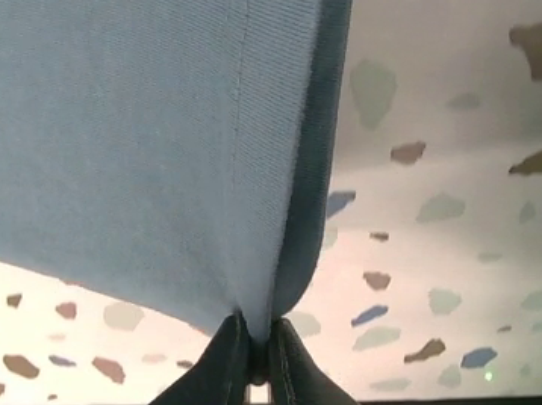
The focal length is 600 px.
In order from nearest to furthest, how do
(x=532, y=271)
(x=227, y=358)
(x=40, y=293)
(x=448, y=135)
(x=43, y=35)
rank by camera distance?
(x=227, y=358) → (x=43, y=35) → (x=448, y=135) → (x=532, y=271) → (x=40, y=293)

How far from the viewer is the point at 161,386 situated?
26.5 cm

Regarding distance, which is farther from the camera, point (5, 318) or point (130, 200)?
point (5, 318)

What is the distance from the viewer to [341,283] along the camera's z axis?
8.46 inches

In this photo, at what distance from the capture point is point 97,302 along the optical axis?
0.23 m

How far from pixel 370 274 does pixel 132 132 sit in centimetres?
9.7

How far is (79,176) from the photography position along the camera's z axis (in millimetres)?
177

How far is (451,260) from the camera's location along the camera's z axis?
20.4cm

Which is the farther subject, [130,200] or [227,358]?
[130,200]

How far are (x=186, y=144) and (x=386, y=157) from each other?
0.192ft

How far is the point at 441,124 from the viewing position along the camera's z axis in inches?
6.67

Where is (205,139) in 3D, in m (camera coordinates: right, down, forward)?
(-0.018, -0.017, 0.168)

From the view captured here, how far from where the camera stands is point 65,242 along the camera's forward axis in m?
0.19

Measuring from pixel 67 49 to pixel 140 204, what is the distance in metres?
0.05

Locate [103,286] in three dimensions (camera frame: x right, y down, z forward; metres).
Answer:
(-0.058, 0.029, 0.205)

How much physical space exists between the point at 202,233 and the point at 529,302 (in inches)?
4.93

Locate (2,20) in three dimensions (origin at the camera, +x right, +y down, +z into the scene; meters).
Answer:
(-0.066, -0.045, 0.149)

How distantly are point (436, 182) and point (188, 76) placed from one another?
8.1 centimetres

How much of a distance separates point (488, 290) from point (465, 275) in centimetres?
1.2

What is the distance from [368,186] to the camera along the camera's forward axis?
0.18m

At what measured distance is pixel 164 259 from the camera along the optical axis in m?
0.19

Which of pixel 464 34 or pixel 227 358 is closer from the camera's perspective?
pixel 227 358

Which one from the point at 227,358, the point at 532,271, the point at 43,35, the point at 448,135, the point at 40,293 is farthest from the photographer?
the point at 40,293
